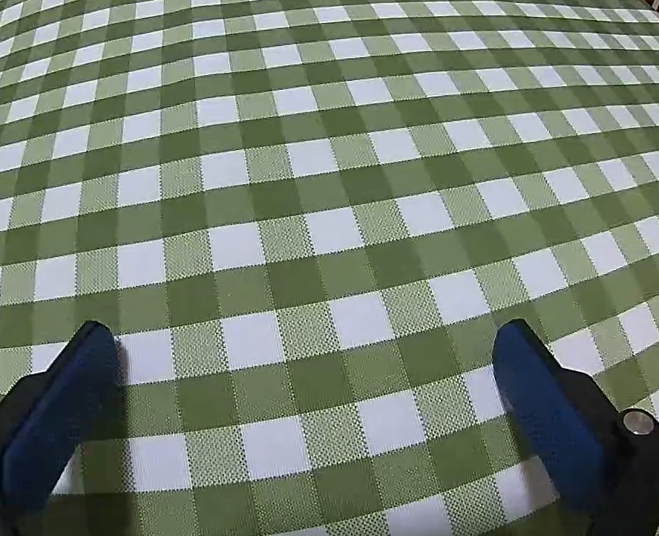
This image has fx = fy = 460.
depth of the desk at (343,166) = 14.6 centimeters.
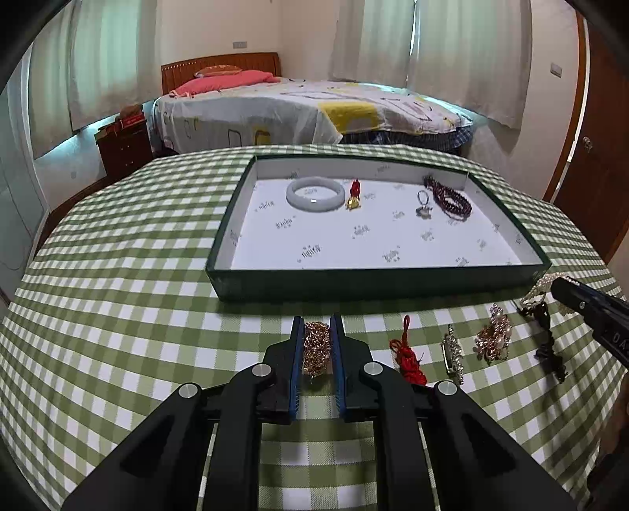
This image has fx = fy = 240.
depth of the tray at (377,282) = 16.1 centimeters.
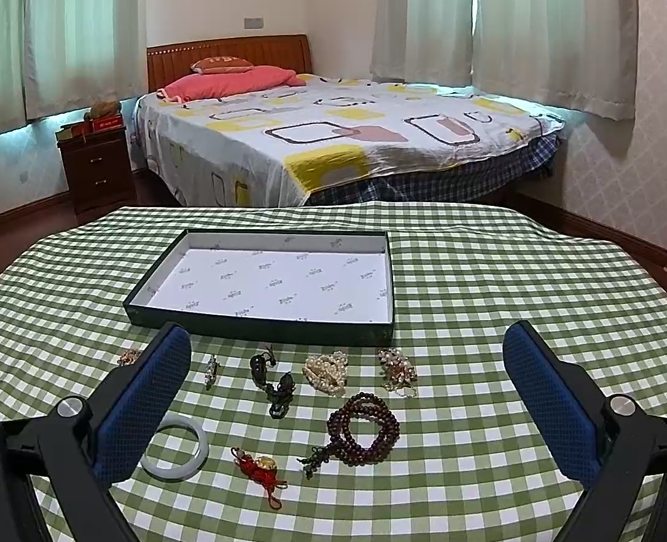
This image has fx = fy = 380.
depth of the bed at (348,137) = 95.8 centimeters.
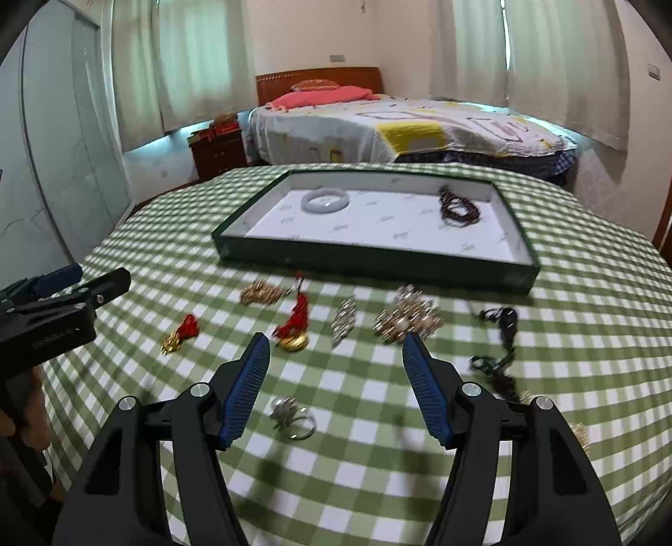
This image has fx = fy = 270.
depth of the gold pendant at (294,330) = 19.3 centimeters.
